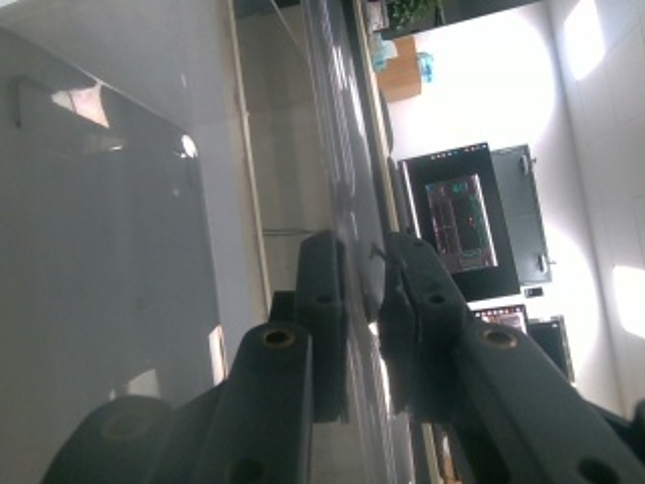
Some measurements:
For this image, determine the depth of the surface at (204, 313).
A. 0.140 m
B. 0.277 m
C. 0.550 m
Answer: B.
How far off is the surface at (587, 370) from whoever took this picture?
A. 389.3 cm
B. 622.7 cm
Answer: A.
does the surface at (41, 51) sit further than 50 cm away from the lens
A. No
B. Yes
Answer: A.
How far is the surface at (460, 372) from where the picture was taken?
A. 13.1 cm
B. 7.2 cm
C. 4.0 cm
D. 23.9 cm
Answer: B.
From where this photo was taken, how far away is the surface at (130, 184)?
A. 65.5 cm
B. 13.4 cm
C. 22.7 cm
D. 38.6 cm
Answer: C.
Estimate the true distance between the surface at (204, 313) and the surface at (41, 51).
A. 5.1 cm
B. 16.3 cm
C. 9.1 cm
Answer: B.
